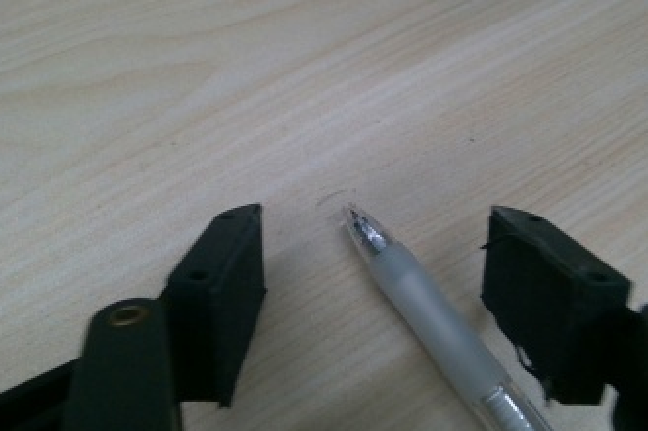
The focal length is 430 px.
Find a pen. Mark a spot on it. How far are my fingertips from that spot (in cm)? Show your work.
Where the fingertips would meet: at (375, 244), depth ≈ 11.4 cm
Pen: at (468, 367), depth ≈ 9.6 cm
Forward = object depth − fingertip depth = 9.6 − 11.4 = -1.8 cm
Right of the fingertips ≈ 2.0 cm
Down from the fingertips ≈ 2.7 cm
Straight-line distance = √(forward² + right² + down²) = √((-1.8)² + 2.0² + 2.7²) = 3.8 cm
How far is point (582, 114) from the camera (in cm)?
13.7
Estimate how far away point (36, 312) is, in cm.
10.3
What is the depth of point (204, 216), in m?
0.12
